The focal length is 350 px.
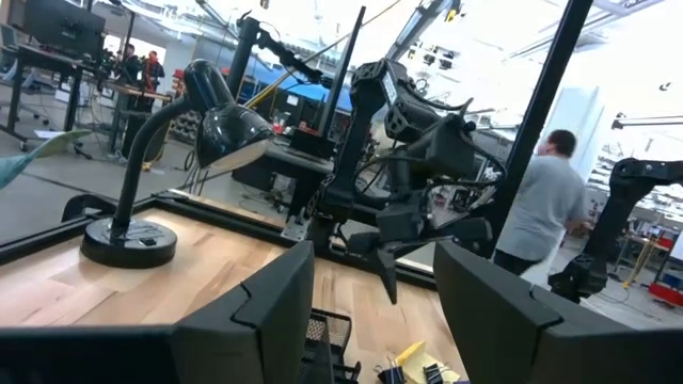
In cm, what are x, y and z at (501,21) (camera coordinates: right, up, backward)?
(194.7, 216.2, -426.0)

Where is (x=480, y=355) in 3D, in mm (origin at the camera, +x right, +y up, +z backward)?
(31, -37, -78)

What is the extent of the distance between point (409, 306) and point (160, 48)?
4.844 meters

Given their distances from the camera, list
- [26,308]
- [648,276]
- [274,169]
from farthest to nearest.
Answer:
1. [648,276]
2. [274,169]
3. [26,308]

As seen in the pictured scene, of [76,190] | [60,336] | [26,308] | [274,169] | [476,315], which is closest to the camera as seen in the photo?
[60,336]

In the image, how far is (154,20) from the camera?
423.7 centimetres

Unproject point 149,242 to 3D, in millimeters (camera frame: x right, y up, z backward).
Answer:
(-309, -75, -546)

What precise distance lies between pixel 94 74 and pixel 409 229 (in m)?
4.370

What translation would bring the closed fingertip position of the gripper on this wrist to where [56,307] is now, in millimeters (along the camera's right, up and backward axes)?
(-337, -108, -278)

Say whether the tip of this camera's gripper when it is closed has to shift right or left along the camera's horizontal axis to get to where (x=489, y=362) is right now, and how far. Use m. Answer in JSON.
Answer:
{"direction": "right", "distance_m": 0.021}

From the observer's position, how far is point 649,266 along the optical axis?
4180 millimetres

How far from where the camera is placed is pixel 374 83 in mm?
679

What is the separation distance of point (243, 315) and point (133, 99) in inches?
181.01

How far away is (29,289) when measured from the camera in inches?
15.84

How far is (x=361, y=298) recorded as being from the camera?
25.48 inches

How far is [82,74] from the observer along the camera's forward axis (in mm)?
3529

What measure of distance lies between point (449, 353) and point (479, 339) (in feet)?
1.754

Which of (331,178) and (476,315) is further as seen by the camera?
(331,178)

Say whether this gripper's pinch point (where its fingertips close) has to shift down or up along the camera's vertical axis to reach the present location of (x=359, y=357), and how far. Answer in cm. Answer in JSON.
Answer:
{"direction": "down", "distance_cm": 20.2}

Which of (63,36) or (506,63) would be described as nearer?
(63,36)

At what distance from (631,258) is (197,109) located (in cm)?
542.7

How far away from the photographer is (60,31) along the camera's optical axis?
321.8 cm

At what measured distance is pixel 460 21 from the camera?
4.432 m

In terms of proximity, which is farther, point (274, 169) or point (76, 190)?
point (76, 190)

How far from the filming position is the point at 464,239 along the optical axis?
45.1 centimetres

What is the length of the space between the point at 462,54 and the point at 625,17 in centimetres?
169.8

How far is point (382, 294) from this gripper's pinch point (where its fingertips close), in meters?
0.605
